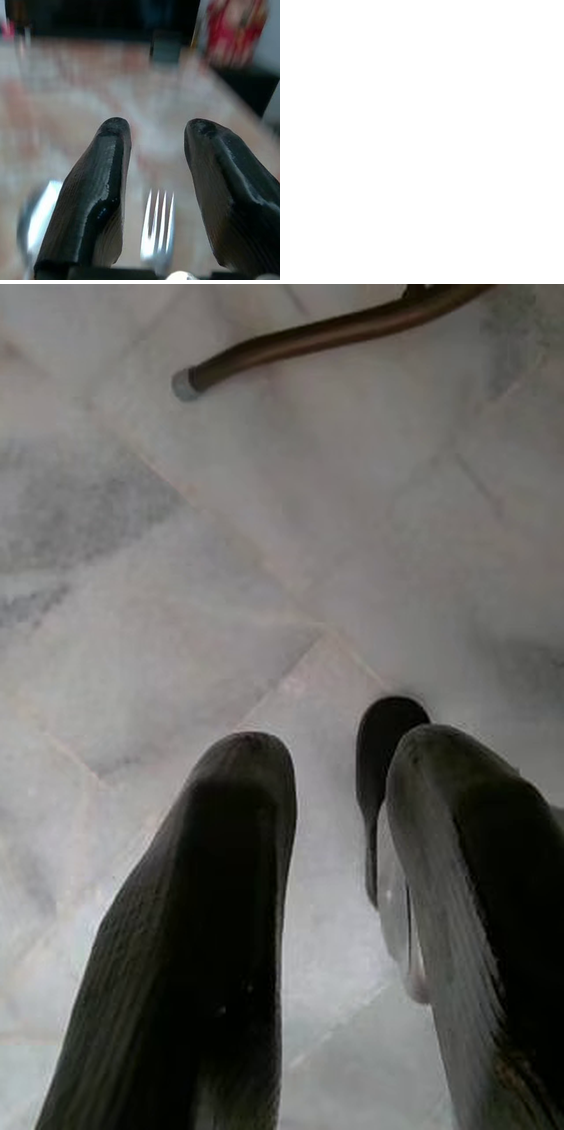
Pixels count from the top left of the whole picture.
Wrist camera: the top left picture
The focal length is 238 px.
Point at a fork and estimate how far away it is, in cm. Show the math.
Position in the image: (157, 232)
Opposite edges: (142, 230), (174, 234)
Apparent span = √((174 - 142)² + (234 - 230)²) = 32 px
True span ≈ 2.4 cm
Depth = focal length × true span / apparent span = 238 × 2.4 / 32 = 17.8 cm
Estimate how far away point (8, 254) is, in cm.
16.0
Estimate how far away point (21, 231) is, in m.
0.16
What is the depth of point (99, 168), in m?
0.06
